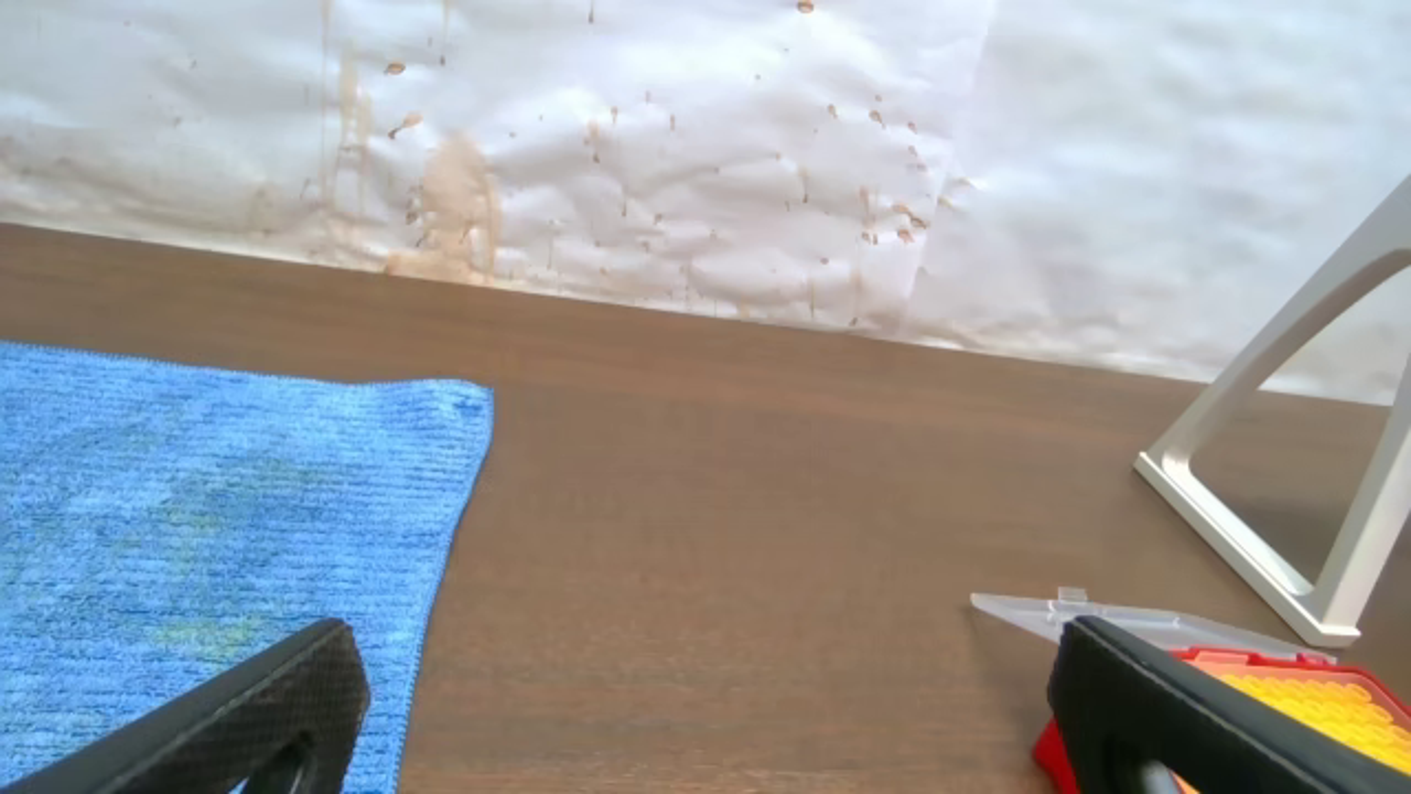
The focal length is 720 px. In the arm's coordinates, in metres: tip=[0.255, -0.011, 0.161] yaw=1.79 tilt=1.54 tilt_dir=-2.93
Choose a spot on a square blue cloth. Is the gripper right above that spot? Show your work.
Square blue cloth: pixel (232, 503)
Spot straight below the gripper: below the picture
Gap right in the picture ≈ -0.202 m
Gap up in the picture ≈ 0.187 m
Picture right, in the arm's axes = (cos(yaw), sin(yaw)) = (cos(1.79), sin(1.79)) = (-0.217, 0.976)
Picture up, in the arm's axes = (-sin(yaw), cos(yaw)) = (-0.976, -0.217)
Move = gap right · picture right + gap up · picture up = -0.202 · (-0.217, 0.976) + 0.187 · (-0.976, -0.217) = (-0.139, -0.238) m
Target = tip + move = (0.255, -0.011) + (-0.139, -0.238) = (0.116, -0.249) m
Distance to move = √((-0.139)² + (-0.238)²) = 0.276 m
Lined up (within 0.02 m)? 0.276 ≥ 0.02, so no
